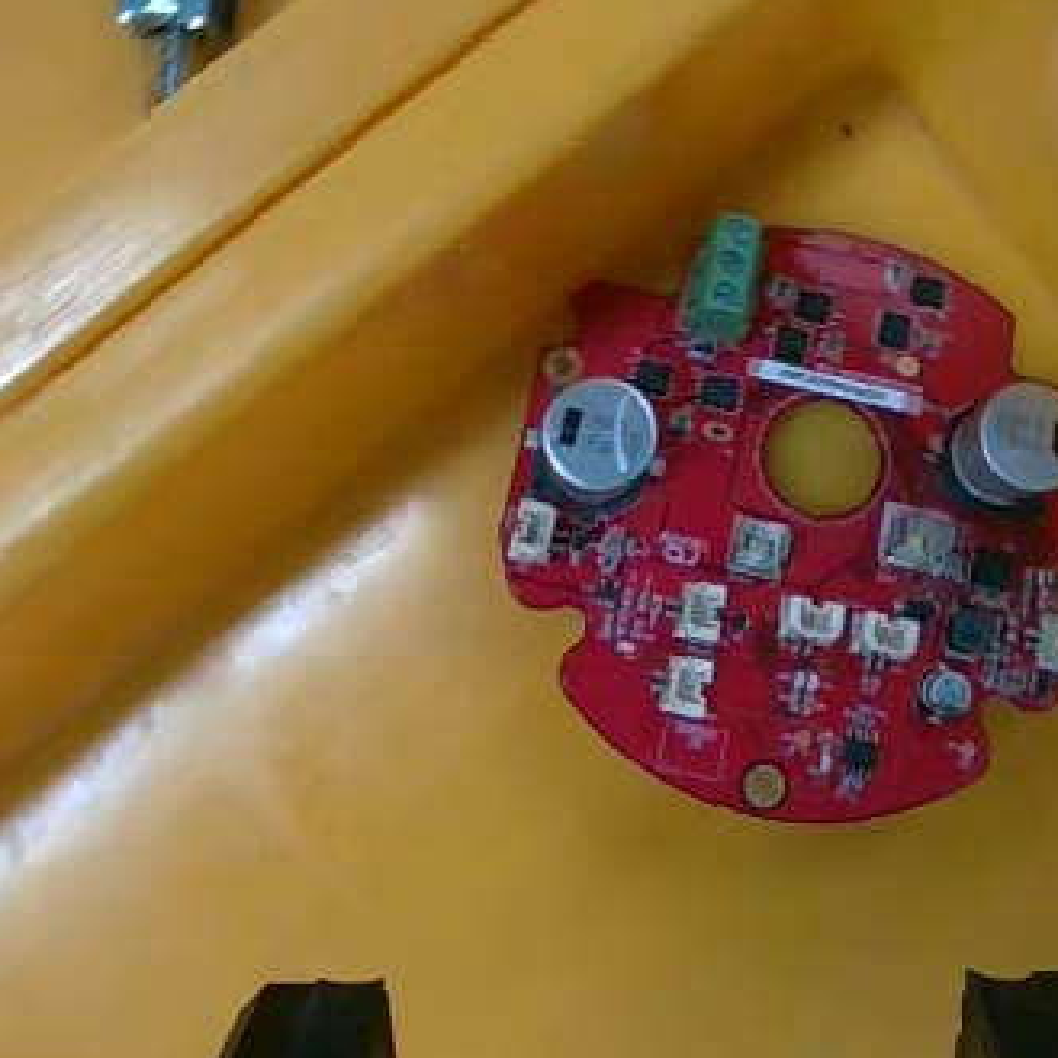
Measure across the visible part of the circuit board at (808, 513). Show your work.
Real span ≈ 9.0 cm
Edge pixels: (758, 813), (854, 239)
Span in the image = sqrt((854 - 758)^2 + (813 - 239)^2) = 582 px
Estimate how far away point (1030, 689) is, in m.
0.191
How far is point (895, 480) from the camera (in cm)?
19.7
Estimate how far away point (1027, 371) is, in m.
0.208
